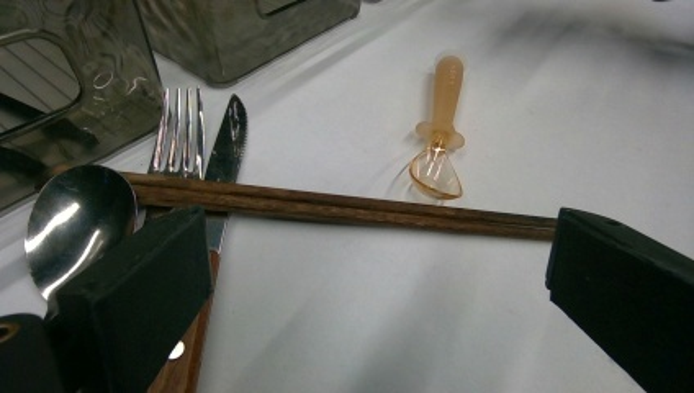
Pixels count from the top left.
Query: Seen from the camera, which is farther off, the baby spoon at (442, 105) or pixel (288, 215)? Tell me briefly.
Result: The farther one is the baby spoon at (442, 105).
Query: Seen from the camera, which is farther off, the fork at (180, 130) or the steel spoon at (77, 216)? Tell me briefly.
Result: The farther one is the fork.
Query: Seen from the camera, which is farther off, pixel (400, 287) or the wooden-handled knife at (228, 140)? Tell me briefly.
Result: The farther one is the wooden-handled knife at (228, 140).
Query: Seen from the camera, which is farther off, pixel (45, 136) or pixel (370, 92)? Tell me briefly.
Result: The farther one is pixel (370, 92).
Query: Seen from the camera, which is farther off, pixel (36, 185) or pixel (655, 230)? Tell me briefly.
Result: The farther one is pixel (655, 230).
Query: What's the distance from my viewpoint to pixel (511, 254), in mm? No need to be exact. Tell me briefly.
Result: Maybe 162 mm.
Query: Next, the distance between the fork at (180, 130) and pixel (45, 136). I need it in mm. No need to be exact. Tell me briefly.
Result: ~55 mm
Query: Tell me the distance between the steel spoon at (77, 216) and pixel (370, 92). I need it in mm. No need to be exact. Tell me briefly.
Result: Approximately 166 mm.
